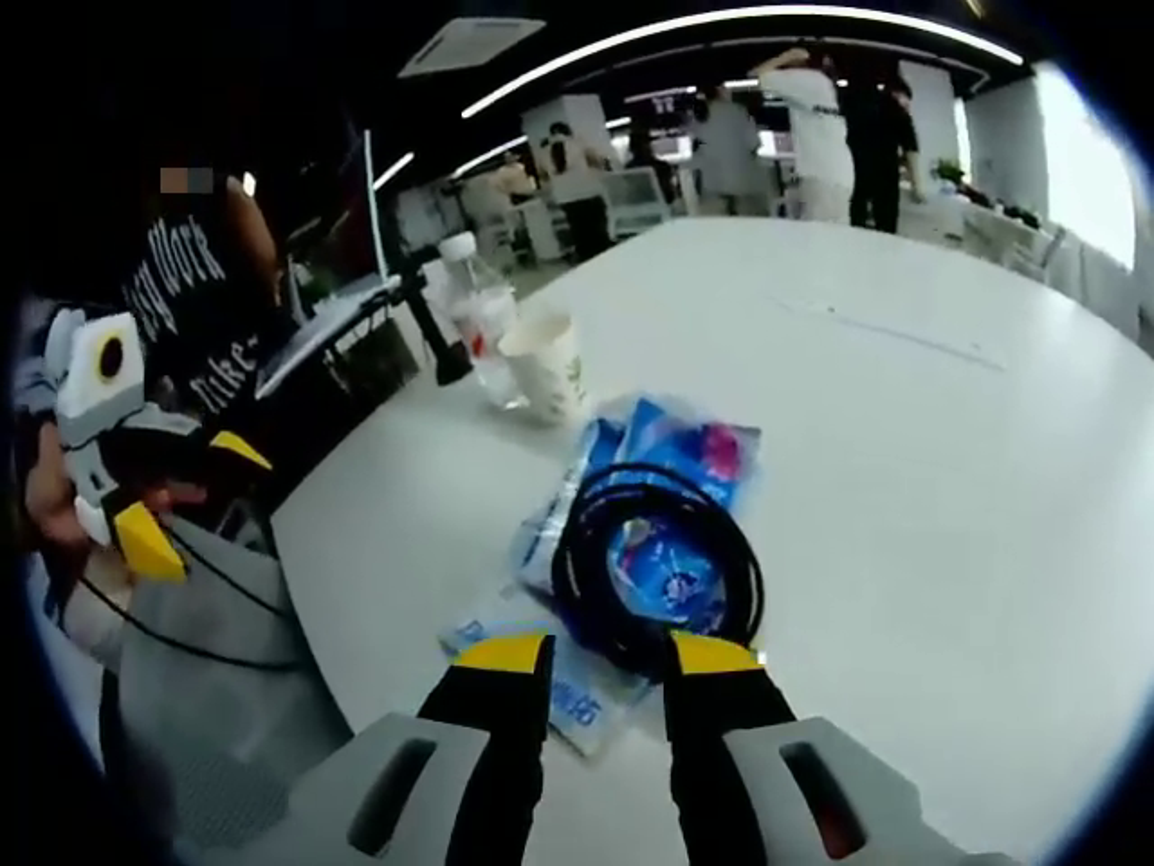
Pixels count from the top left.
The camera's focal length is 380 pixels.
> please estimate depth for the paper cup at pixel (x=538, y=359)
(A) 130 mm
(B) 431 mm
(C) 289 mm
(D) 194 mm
(C) 289 mm
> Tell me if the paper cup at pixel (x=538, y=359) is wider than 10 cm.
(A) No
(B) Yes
(A) No
